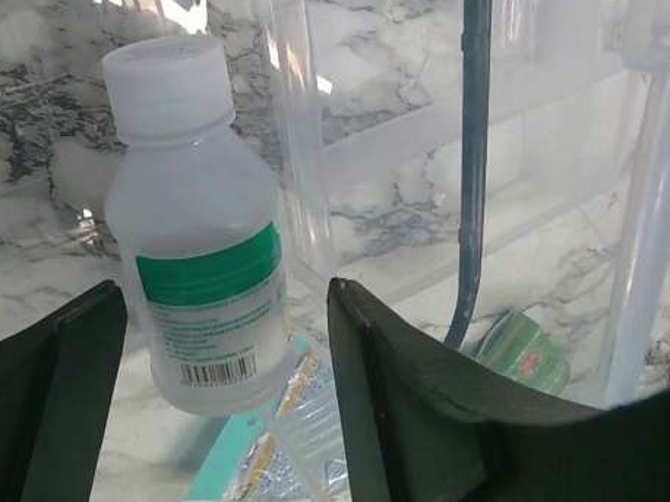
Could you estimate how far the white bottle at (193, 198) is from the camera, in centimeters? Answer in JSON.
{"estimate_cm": 13.0}
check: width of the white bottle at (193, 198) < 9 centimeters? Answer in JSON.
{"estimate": true}
